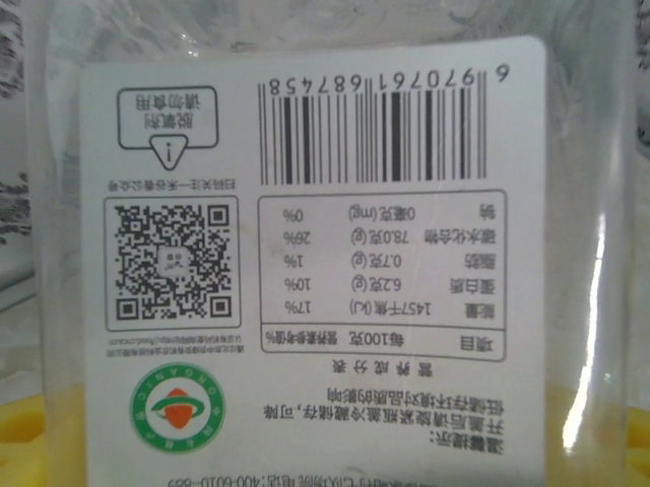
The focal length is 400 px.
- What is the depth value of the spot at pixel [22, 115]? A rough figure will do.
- 30 centimetres.
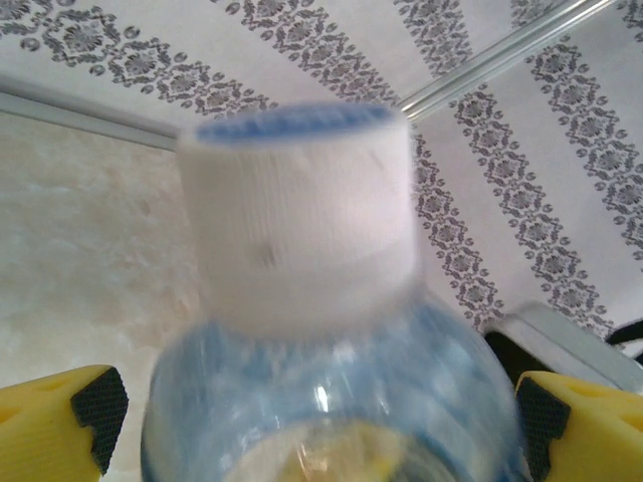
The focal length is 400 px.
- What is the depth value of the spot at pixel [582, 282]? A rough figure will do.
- 63 centimetres.
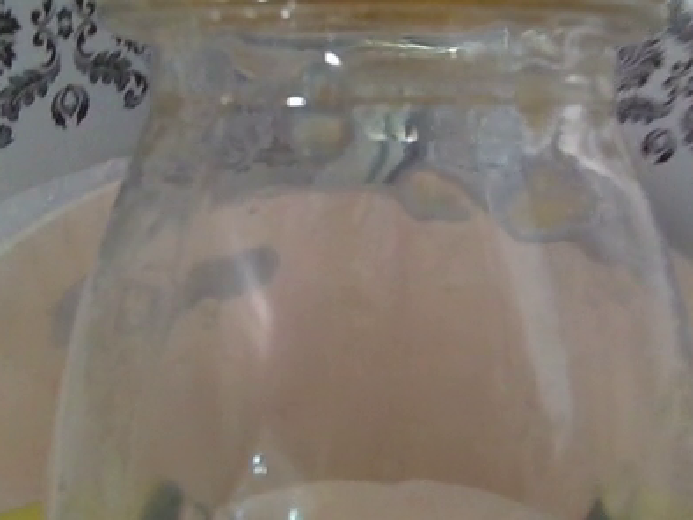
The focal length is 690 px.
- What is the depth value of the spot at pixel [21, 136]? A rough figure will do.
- 22 centimetres.
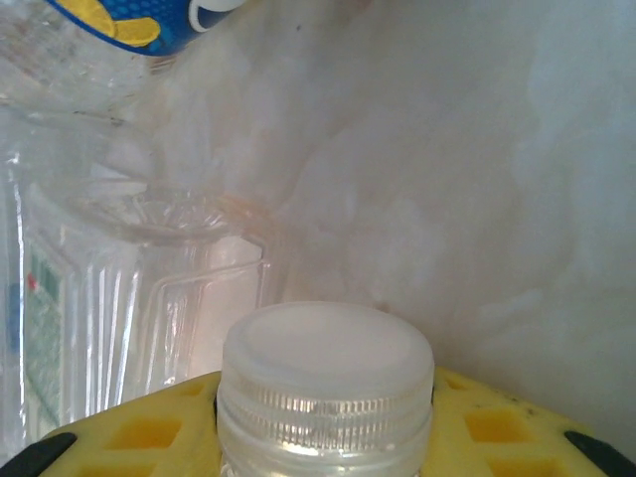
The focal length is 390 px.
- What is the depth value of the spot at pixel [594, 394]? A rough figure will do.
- 7 centimetres.
